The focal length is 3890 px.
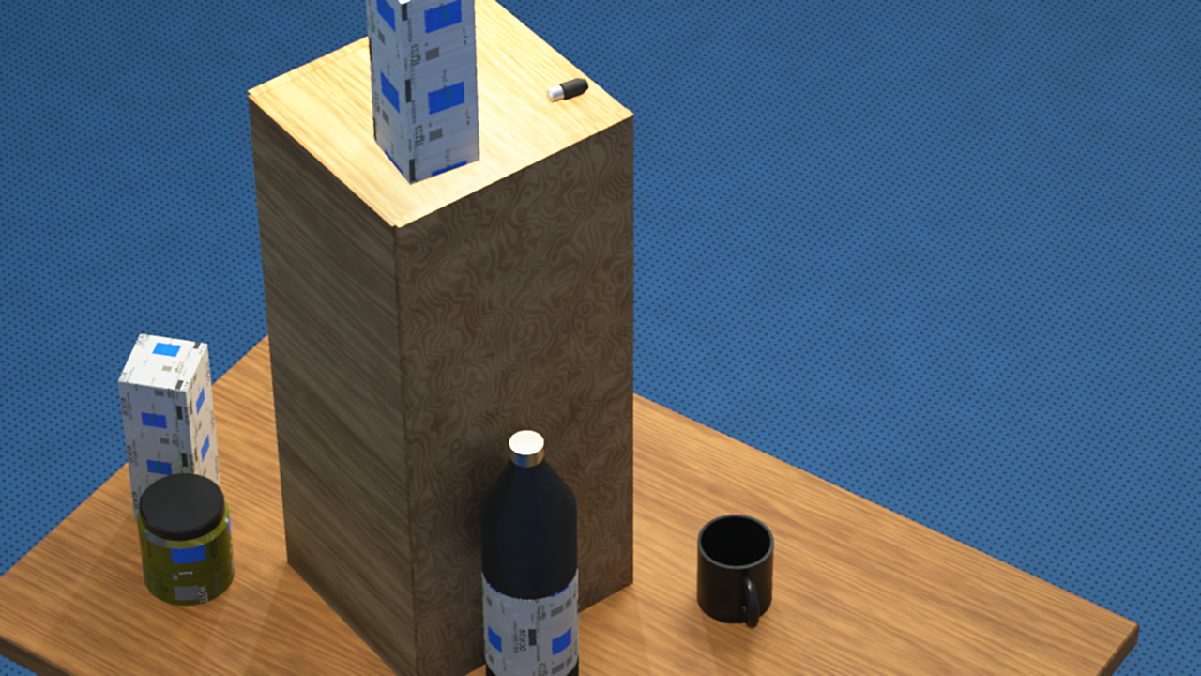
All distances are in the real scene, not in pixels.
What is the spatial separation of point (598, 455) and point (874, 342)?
138.3 centimetres

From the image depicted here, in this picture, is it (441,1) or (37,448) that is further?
(37,448)

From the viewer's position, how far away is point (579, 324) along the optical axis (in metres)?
3.486

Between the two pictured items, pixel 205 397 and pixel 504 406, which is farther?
pixel 205 397

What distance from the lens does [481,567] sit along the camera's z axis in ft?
11.666

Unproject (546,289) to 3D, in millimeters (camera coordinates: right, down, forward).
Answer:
(-48, -43, 3429)

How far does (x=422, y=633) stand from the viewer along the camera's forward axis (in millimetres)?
3594

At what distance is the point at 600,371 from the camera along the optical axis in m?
3.543

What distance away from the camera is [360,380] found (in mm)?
3452

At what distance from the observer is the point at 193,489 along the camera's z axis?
371.2 cm

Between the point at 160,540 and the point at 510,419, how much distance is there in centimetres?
40.2

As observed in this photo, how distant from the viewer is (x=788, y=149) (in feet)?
17.164

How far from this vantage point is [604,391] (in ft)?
11.693

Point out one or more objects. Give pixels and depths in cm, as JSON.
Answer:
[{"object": "box", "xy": [167, 412], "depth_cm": 371.4}, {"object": "plug", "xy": [568, 90], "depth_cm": 337.6}]

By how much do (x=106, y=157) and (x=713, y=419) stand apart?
3.138ft

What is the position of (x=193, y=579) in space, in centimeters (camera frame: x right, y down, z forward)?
(-38.8, 23.1, 371.1)

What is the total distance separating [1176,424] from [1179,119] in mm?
605

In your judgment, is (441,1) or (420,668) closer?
(441,1)
